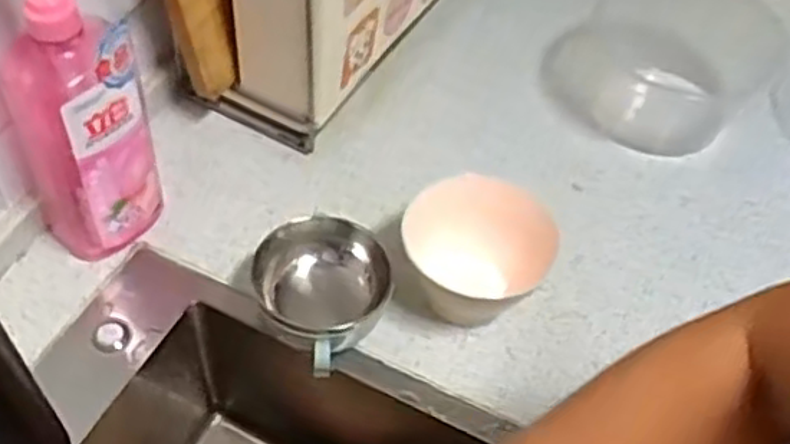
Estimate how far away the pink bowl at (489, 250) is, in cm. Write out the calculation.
Edges: (400, 245), (559, 245)
Actual span ≈ 12.8 cm
Apparent span = 559 - 400 = 159 px
Focal length ≈ 860 px
Distance from the camera = focal length · actual span / apparent span = 860 · 12.8 / 159 = 69.2 cm
